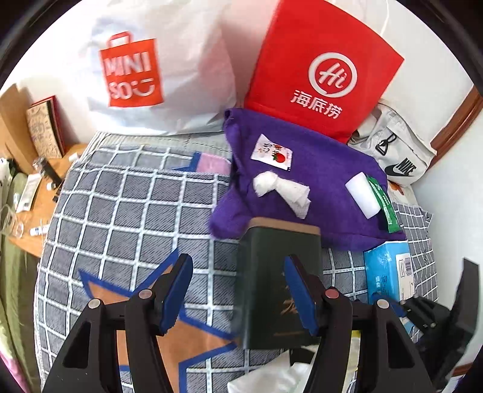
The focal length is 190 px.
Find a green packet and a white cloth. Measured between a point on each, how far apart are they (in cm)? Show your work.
Green packet: pixel (393, 225), depth ≈ 24.7 cm
White cloth: pixel (294, 193), depth ≈ 25.0 cm
Offset in the image plane ≈ 20.6 cm
Depth offset = 25.0 - 24.7 = 0.3 cm
Total distance = sqrt(offset in the image plane^2 + depth offset^2) = sqrt(20.6^2 + 0.3^2) = 20.6 cm
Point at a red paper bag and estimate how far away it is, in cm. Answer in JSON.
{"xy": [324, 68], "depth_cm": 20.0}
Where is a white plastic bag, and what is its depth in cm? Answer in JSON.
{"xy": [160, 75], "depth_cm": 14.9}
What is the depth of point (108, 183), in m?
0.21
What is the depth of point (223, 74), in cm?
20.4
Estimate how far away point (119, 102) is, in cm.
17.4
